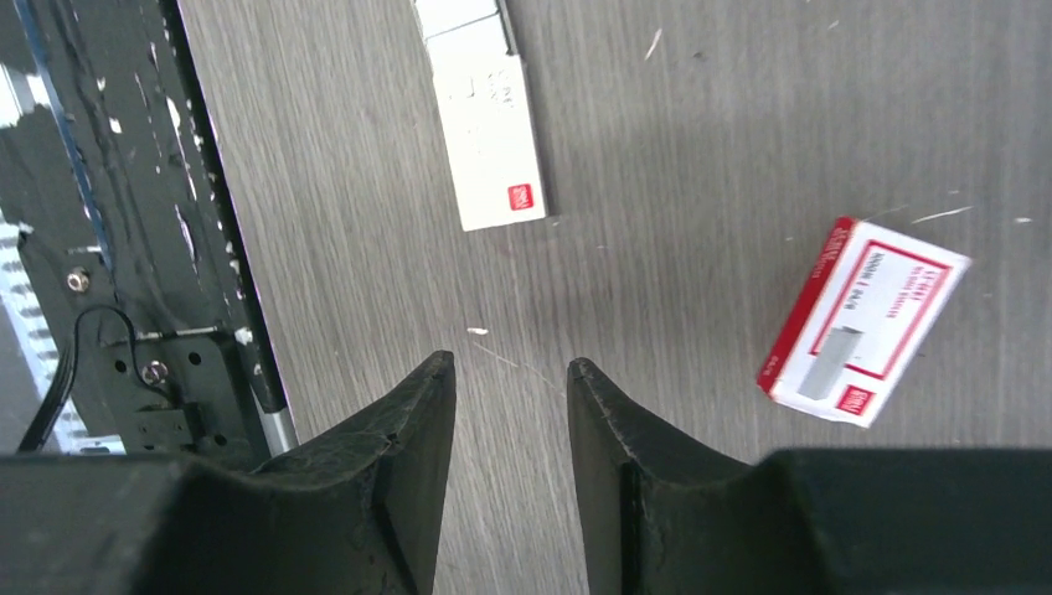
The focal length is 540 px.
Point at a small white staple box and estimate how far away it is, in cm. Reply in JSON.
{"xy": [882, 282], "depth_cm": 17.5}
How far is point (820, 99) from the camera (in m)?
0.18
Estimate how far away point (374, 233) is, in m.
0.22
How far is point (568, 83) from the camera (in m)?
0.19
